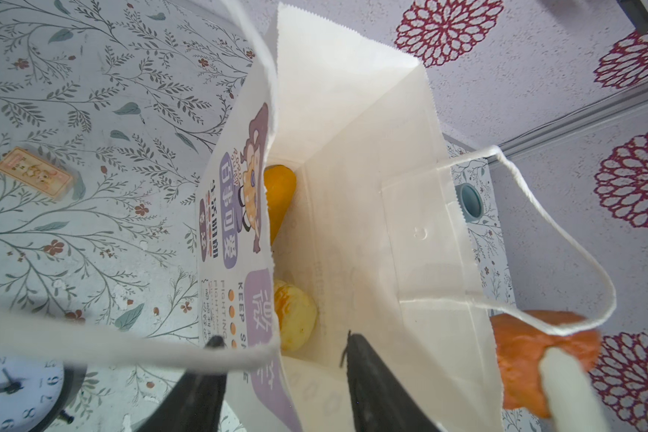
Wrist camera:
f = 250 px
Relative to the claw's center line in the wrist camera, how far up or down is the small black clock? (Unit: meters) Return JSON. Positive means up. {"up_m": -0.141}
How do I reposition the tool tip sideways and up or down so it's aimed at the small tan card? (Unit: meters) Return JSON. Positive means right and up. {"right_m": -0.285, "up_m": 0.006}
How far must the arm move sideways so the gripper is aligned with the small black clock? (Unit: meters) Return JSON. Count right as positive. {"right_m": -0.236}
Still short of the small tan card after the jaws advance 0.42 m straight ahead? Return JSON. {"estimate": false}
